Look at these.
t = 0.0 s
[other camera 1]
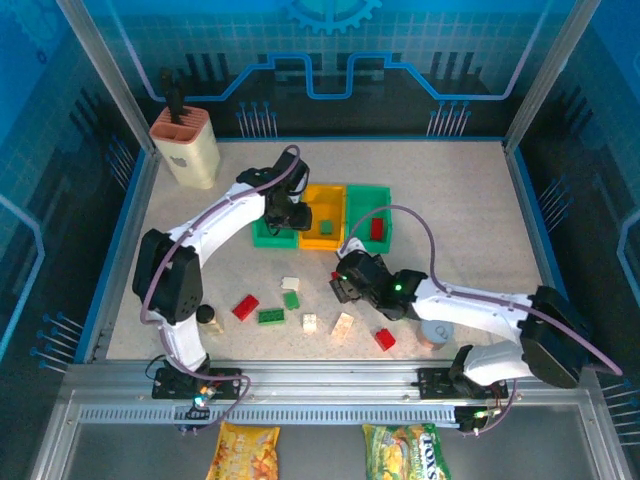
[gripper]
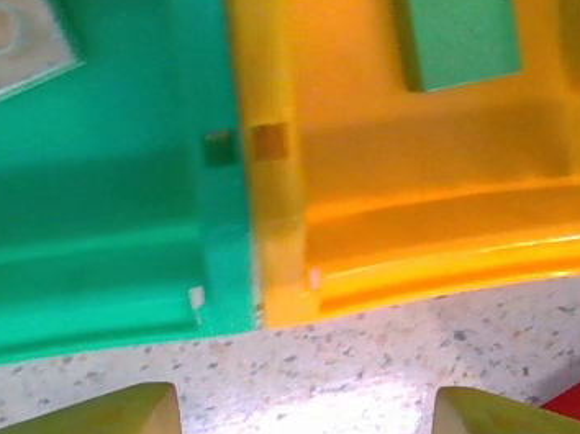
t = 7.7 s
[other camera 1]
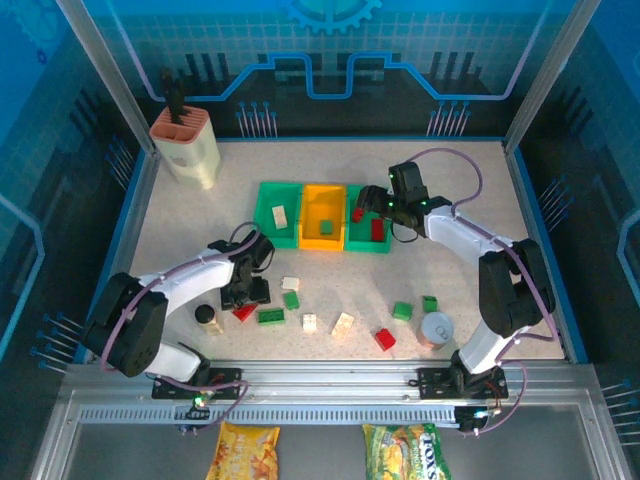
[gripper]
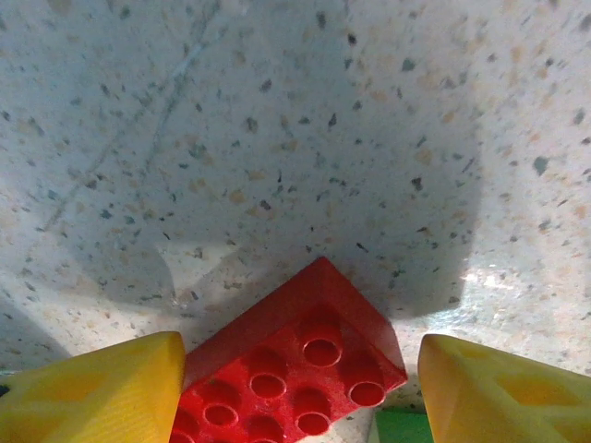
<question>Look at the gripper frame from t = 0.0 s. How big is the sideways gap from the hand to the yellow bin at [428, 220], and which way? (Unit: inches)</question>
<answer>1.4 inches to the right.</answer>
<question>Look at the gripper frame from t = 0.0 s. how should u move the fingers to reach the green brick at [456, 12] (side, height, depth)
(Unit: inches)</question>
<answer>1.7 inches to the right; 1.3 inches up; 4.7 inches forward.</answer>
